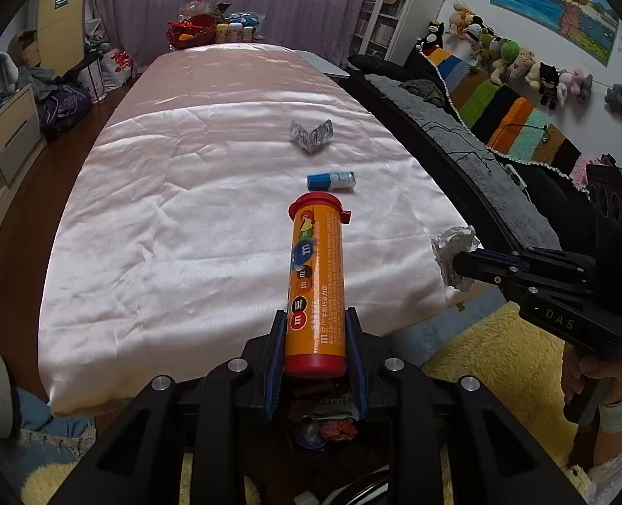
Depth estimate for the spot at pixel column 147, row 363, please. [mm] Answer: 150mm
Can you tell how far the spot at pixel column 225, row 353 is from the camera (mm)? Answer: 172mm
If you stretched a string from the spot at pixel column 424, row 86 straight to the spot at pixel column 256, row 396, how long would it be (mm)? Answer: 1791mm
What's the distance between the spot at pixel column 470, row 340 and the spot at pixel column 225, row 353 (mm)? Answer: 397mm
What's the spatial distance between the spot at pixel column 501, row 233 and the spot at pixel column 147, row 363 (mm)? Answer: 1007mm
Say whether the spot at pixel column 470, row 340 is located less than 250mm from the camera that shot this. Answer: no
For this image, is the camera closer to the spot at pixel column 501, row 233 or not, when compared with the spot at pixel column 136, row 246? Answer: no
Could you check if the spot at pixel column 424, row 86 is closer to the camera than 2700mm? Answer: yes
